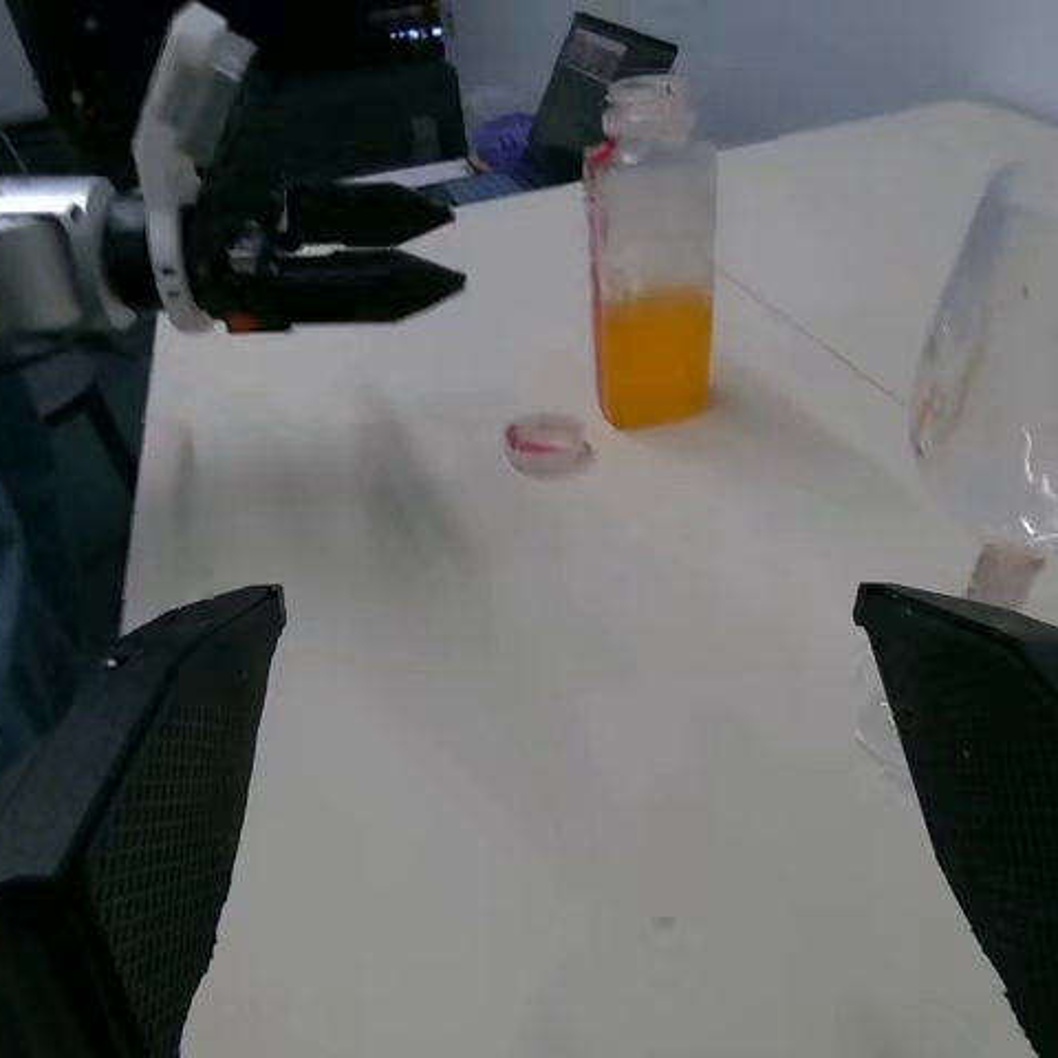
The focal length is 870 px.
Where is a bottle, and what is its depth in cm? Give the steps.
Location: (651, 181)
Edges: (650, 76), (650, 424)
Size in the image = 424 - 76 = 348 px
Actual size ≈ 15.4 cm
Depth = focal length * actual size / size in the image = 870 * 15.4 / 348 = 38.5 cm
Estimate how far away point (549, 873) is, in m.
0.254
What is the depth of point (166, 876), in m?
0.068
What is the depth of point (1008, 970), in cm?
7.6
